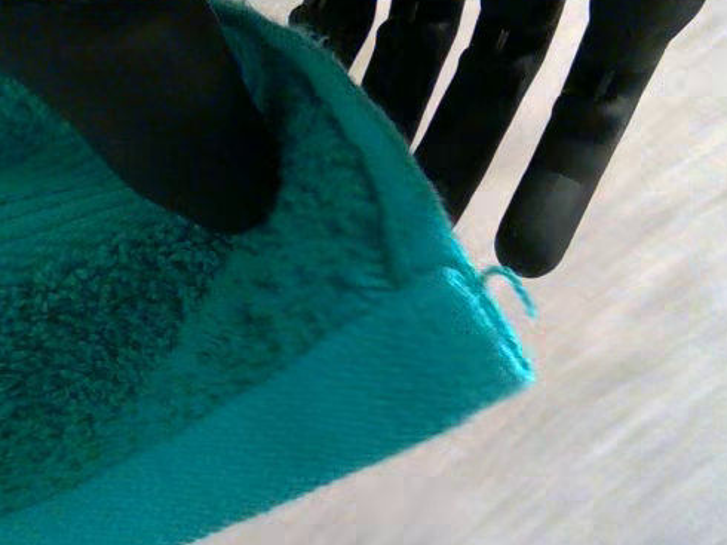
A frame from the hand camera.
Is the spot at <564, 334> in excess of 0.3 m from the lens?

Yes

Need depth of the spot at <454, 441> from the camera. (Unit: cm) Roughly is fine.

Around 59 cm

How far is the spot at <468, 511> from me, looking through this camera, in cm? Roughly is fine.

Around 59 cm

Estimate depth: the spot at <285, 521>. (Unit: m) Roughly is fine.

Around 0.57 m

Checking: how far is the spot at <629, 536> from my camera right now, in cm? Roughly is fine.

Around 62 cm

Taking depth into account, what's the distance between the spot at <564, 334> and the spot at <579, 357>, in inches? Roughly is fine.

Around 1 in

